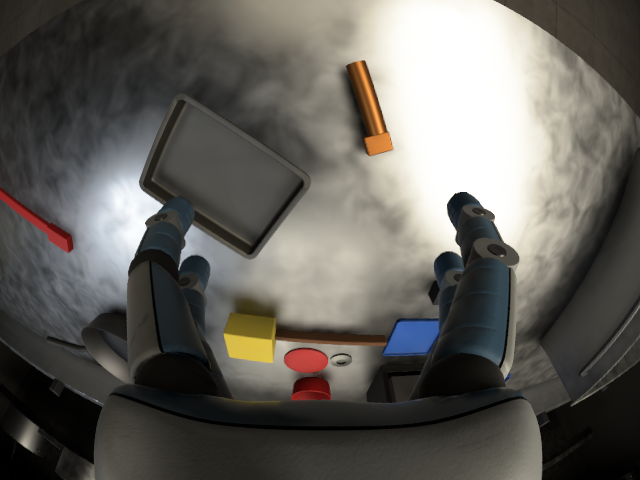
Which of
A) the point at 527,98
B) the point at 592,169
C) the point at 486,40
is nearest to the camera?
the point at 486,40

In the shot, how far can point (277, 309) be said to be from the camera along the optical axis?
41.7cm

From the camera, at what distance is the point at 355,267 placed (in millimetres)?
373

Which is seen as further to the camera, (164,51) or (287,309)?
(287,309)

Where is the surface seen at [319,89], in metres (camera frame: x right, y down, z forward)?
(-0.001, -0.163, 0.252)

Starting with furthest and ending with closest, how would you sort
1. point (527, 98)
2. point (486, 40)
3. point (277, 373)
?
point (277, 373)
point (527, 98)
point (486, 40)

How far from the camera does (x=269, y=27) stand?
21.4 cm

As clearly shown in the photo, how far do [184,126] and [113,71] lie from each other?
14.7 cm

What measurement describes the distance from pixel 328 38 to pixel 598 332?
0.761 metres

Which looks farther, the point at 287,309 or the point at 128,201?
the point at 287,309

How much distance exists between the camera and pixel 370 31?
8.51 inches

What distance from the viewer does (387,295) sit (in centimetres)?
40.1

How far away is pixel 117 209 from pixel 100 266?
158 millimetres

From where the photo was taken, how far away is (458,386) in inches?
1.46

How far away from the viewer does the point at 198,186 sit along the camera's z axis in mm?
306

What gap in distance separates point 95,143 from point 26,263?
534 millimetres

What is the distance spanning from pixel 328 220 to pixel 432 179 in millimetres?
144

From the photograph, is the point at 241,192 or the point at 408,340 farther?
the point at 408,340

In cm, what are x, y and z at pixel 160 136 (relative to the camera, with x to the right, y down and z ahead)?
(-18.5, -12.0, 24.9)

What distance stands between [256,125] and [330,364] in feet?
1.511

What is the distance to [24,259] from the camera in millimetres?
383

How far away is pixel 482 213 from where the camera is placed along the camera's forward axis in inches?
3.85

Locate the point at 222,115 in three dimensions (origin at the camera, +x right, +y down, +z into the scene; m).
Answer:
(-0.112, -0.143, 0.265)
